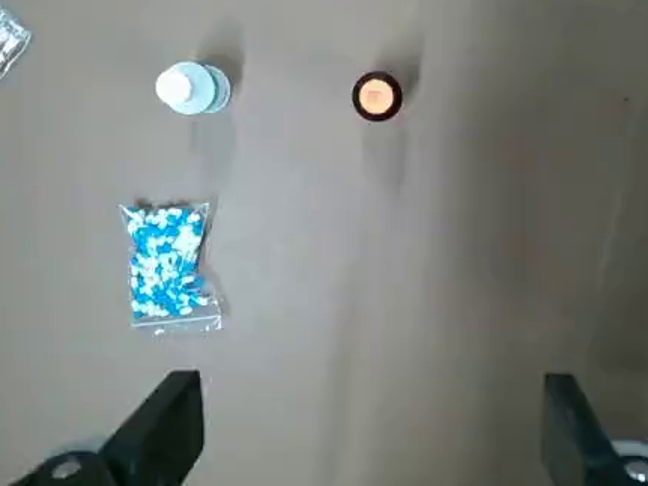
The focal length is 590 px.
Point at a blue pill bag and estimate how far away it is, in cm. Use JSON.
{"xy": [172, 298], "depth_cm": 60.4}
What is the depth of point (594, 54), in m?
0.586
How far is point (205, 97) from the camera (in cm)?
51.3
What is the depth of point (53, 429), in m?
0.629
